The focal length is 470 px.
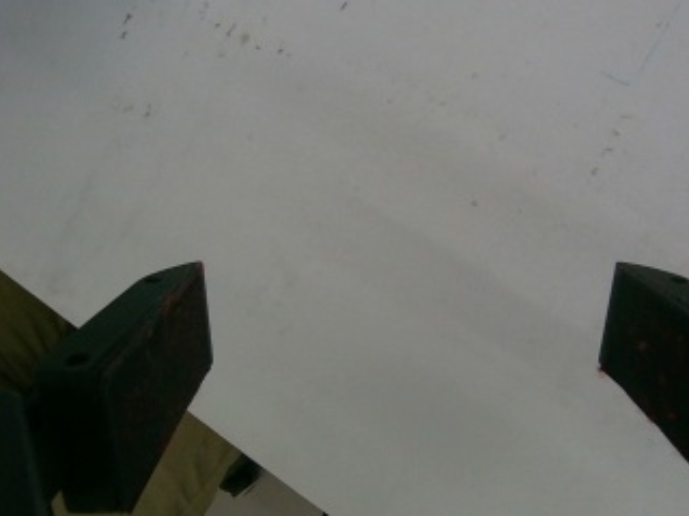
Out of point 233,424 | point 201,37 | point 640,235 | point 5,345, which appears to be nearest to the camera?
point 640,235

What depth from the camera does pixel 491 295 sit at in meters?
0.243

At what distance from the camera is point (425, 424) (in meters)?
0.242

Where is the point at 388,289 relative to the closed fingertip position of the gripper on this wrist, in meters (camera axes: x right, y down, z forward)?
(0.011, 0.011, 0.142)

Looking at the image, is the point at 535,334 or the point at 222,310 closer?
the point at 535,334

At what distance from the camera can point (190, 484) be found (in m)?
0.423

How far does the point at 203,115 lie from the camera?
287 mm

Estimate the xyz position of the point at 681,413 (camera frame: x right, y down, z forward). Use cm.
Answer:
(5.6, 2.6, 7.5)

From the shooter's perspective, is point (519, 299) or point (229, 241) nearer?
point (519, 299)

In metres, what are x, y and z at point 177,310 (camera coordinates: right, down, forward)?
(-0.029, 0.009, 0.081)

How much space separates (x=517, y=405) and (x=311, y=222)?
0.147m

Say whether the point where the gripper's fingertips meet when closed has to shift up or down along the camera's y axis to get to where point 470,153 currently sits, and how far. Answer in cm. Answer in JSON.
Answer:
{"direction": "up", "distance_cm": 6.4}

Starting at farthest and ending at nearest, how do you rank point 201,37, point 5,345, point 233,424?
point 5,345 > point 201,37 > point 233,424

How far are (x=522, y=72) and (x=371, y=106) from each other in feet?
0.280

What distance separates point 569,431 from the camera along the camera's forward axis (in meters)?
0.228

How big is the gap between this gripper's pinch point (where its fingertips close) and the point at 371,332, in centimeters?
14.5

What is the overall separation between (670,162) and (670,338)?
0.664 feet

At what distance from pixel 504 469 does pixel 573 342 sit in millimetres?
73

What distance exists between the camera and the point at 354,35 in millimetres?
277

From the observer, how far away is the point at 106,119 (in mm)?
300

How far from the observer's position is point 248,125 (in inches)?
11.08

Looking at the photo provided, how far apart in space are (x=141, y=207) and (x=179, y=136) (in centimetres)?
4.9

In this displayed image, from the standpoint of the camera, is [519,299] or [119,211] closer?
[519,299]

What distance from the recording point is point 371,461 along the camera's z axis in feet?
0.805

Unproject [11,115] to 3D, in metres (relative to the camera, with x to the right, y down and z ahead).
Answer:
(-0.220, -0.095, 0.315)

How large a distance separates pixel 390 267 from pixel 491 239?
56 mm

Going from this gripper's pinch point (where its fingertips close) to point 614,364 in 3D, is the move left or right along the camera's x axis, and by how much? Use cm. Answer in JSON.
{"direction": "right", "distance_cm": 4.2}
